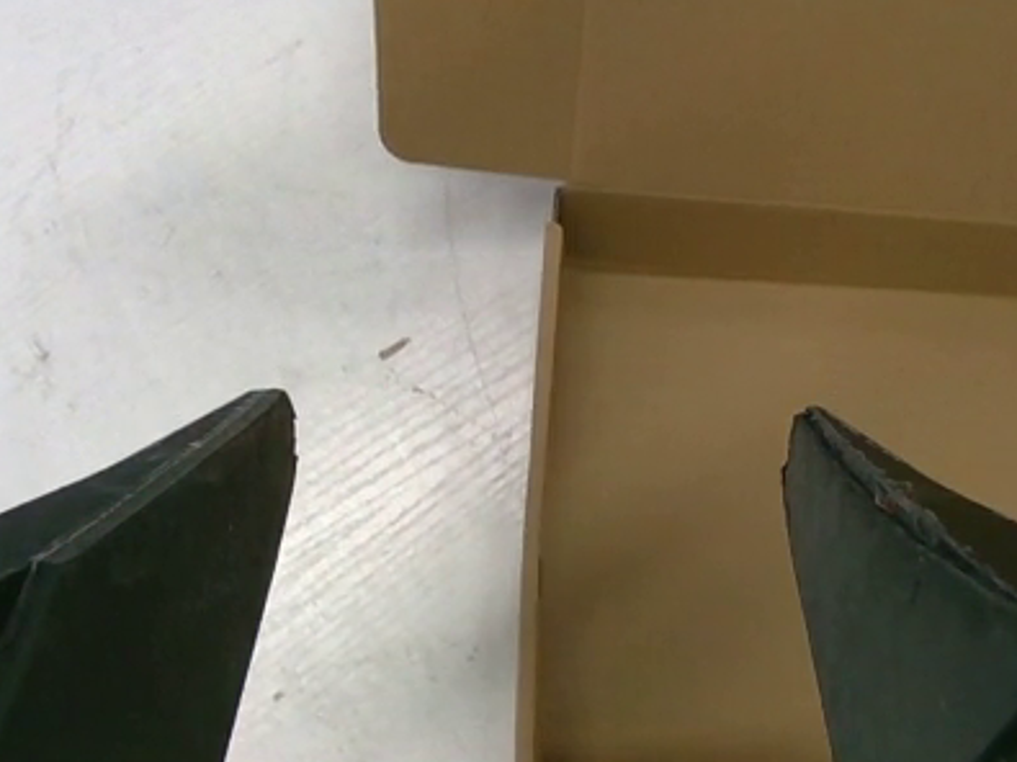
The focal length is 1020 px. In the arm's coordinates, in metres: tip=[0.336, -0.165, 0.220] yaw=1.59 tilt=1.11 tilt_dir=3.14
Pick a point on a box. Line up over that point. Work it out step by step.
Box: pixel (938, 24)
Spot straight below the gripper: (534, 481)
Gap right in the image ≈ 0.111 m
Gap up in the image ≈ 0.125 m
Image right, in the arm's axes = (cos(yaw), sin(yaw)) = (cos(1.59), sin(1.59)) = (-0.019, 1.000)
Image up, in the arm's axes = (-sin(yaw), cos(yaw)) = (-1.000, -0.019)
Move = gap right × image right + gap up × image up = 0.111 × (-0.019, 1.000) + 0.125 × (-1.000, -0.019) = (-0.127, 0.109) m
Target = tip + move = (0.336, -0.165) + (-0.127, 0.109) = (0.209, -0.056) m
Length of the move = √((-0.127)² + 0.109²) = 0.167 m
Lined up before the move (within 0.02 m)? 0.167 ≥ 0.02, so no
